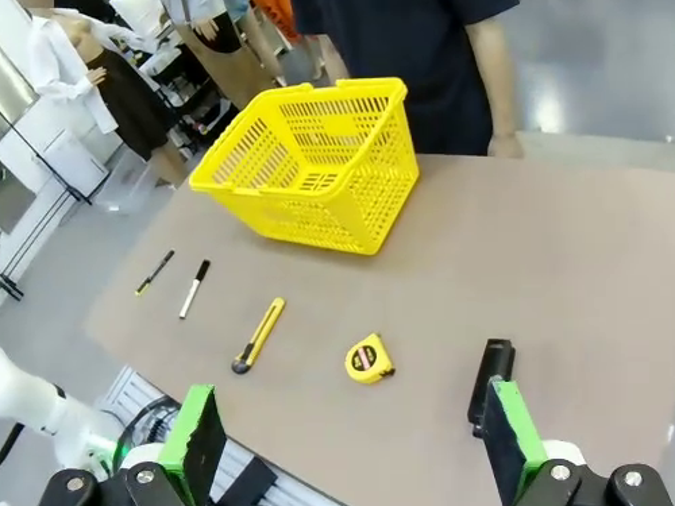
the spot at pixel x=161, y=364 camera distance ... 34.3 in.
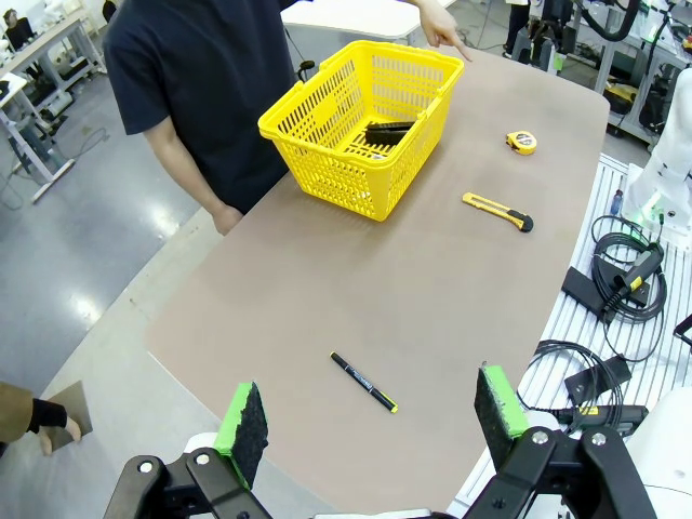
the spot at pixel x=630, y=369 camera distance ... 25.0 in.
